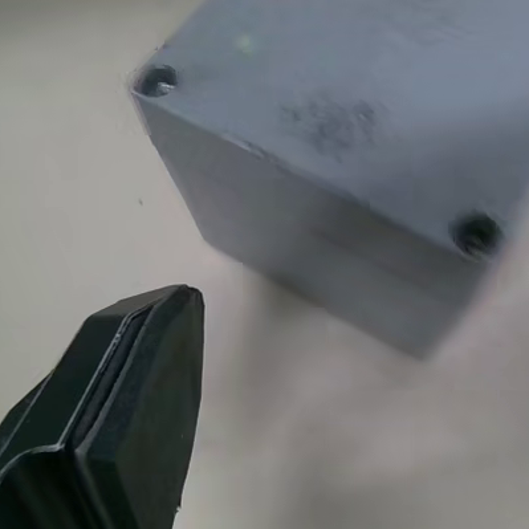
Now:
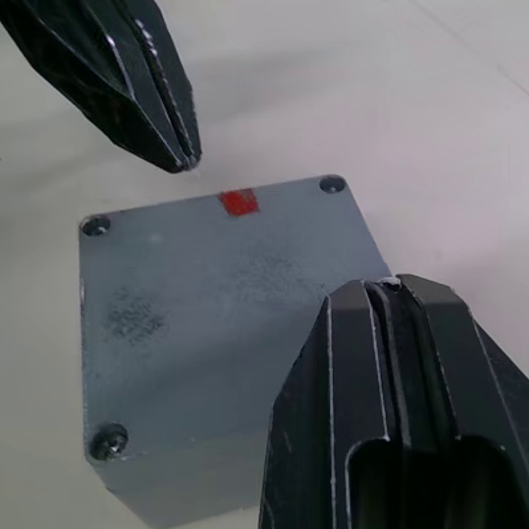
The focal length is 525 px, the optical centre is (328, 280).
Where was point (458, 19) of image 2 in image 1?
out of view
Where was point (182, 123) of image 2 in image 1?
out of view
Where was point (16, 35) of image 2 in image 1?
out of view
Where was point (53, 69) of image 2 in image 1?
out of view
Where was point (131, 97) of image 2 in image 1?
out of view
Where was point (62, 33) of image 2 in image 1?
out of view
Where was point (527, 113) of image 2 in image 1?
out of view
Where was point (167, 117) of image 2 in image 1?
out of view
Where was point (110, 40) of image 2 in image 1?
out of view
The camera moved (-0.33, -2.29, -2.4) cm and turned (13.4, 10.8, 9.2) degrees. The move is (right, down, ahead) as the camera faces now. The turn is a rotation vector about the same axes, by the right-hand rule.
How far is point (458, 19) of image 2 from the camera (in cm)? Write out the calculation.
In image 1: out of view, so can't triangulate
Depth by eye: about 34.6 cm
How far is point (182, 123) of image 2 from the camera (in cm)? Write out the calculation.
In image 1: out of view, so can't triangulate
Depth by eye: about 11.3 cm
